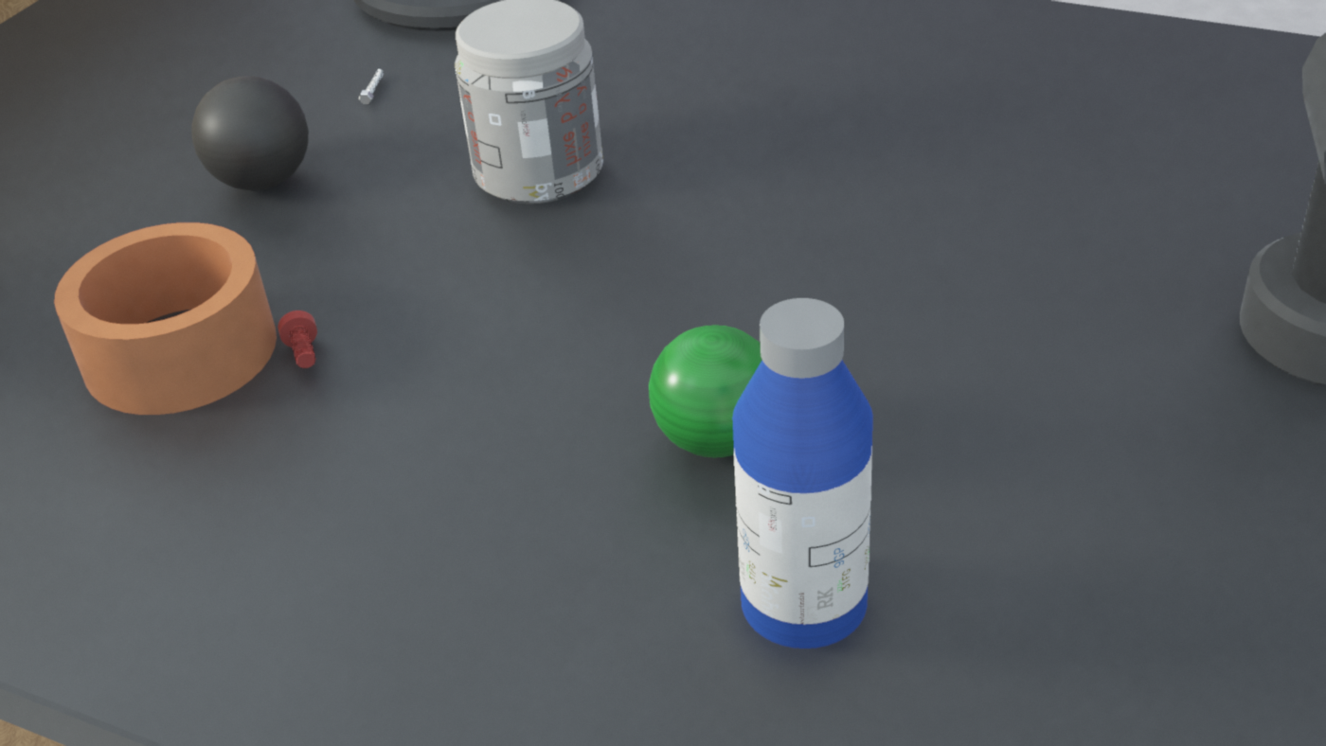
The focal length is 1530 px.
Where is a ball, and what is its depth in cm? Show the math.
Position in the image: (703, 387)
Edges: (682, 448), (718, 325)
Span in pixels = √((718 − 682)² + (448 − 325)²) = 128 px
Actual span ≈ 5.7 cm
Depth = focal length × actual span / span in pixels = 1530 × 5.7 / 128 = 68.1 cm
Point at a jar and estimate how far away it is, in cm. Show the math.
Position in the image: (528, 100)
Edges: (462, 108), (596, 94)
Span in pixels = √((596 − 462)² + (108 − 94)²) = 135 px
Actual span ≈ 7.5 cm
Depth = focal length × actual span / span in pixels = 1530 × 7.5 / 135 = 85.0 cm
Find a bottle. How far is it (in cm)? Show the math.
Position in the image: (803, 481)
Edges: (735, 473), (870, 473)
Span in pixels = 870 − 735 = 135 px
Actual span ≈ 5.1 cm
Depth = focal length × actual span / span in pixels = 1530 × 5.1 / 135 = 57.8 cm
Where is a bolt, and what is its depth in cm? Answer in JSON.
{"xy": [368, 93], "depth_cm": 98.8}
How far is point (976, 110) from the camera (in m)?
0.937
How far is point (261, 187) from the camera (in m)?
0.901
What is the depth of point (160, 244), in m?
0.801
